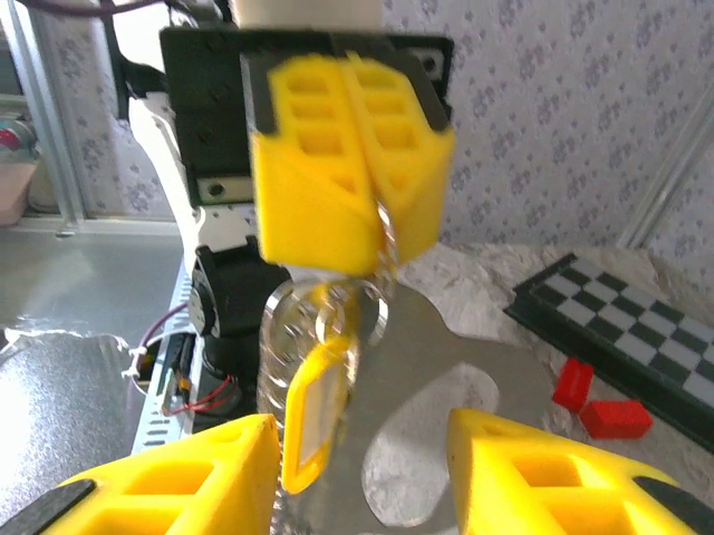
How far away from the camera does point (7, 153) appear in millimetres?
739

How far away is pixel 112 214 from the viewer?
679 mm

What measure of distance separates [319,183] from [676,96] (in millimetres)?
879

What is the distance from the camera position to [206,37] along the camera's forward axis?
0.129 m

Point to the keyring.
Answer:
(389, 234)

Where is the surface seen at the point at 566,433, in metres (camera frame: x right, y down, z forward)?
(0.222, 0.177, 0.463)

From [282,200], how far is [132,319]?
1.597 ft

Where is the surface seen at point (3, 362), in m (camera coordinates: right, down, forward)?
(-0.358, 0.096, 0.436)

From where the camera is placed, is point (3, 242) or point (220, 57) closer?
point (220, 57)

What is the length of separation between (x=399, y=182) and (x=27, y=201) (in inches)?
30.26

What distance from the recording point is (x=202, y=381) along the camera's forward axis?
0.445 meters

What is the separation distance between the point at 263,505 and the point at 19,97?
1142mm

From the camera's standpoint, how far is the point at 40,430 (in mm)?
387

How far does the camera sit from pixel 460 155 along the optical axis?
0.725 metres

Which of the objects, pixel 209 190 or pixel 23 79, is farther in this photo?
pixel 23 79

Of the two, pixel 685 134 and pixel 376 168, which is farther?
pixel 685 134

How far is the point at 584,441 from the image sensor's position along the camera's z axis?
17.99 inches

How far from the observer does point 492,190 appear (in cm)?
77.6

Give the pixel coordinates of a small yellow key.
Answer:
(315,407)
